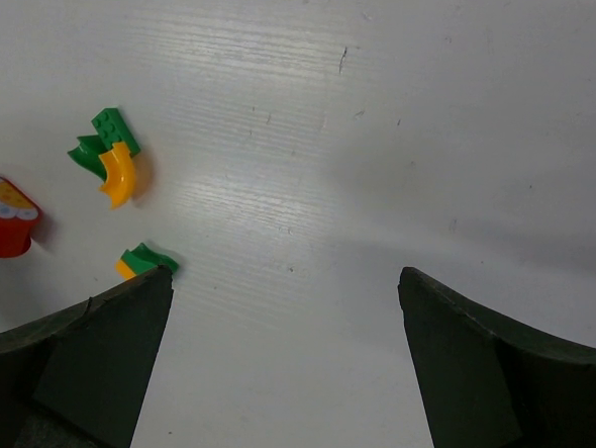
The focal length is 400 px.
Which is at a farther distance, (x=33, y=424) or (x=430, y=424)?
(x=430, y=424)

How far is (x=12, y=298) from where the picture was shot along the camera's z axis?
0.344 m

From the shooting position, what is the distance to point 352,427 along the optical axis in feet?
0.847

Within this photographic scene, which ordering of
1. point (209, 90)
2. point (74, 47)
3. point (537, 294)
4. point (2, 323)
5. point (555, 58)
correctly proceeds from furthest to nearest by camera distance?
point (2, 323) > point (74, 47) > point (209, 90) > point (537, 294) > point (555, 58)

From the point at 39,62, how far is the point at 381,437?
33.3 cm

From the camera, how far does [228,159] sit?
23.5 centimetres

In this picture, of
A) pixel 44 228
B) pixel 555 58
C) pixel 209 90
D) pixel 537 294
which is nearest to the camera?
pixel 555 58

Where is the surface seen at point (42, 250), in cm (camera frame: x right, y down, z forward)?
(-20.3, 2.1, 31.2)

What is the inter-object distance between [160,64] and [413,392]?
247mm

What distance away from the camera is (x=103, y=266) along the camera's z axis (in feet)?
0.966

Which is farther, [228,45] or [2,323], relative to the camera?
[2,323]

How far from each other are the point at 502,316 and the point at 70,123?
28.2 cm

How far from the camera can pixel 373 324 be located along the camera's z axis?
0.763ft

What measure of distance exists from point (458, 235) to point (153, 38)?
0.203 m

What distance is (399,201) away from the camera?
0.683 ft

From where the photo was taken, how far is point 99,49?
244 millimetres

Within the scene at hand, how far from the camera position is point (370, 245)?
22.0 centimetres

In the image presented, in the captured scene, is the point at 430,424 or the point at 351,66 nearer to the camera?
the point at 430,424

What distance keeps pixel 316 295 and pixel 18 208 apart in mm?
229

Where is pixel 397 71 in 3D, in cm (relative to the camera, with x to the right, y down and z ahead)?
(4.8, -7.4, 19.1)

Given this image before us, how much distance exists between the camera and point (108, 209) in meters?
0.277

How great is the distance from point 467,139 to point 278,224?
111 millimetres

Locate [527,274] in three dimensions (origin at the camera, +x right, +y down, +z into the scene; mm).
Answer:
(115, 25, 196)
